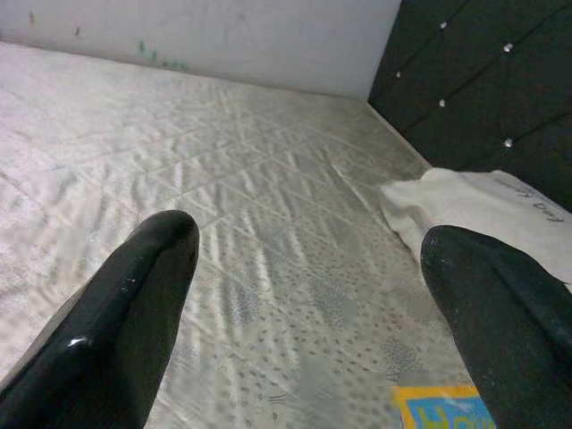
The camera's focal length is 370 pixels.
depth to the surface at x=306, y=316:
20.5 inches.
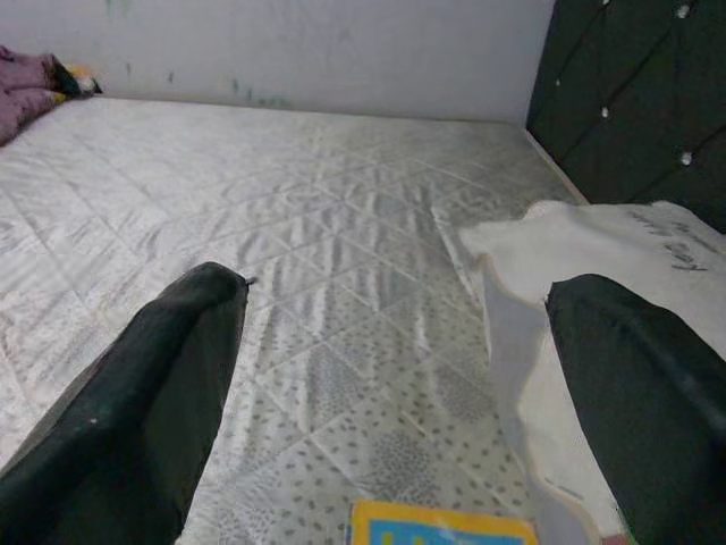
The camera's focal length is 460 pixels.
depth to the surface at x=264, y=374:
20.7 inches.
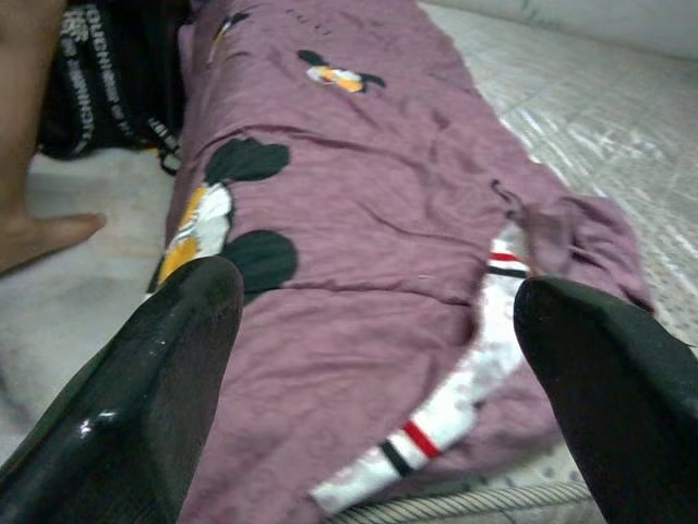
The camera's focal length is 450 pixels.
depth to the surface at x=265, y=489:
8.6 inches.
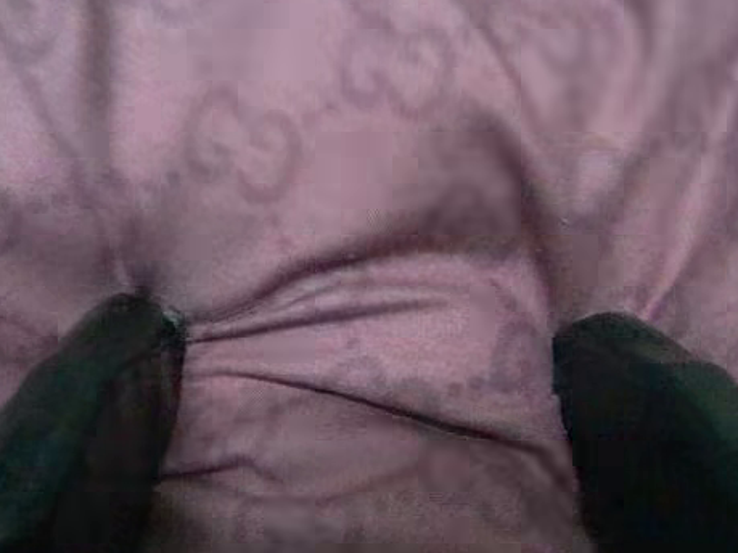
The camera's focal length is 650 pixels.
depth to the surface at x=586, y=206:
3.8 inches.
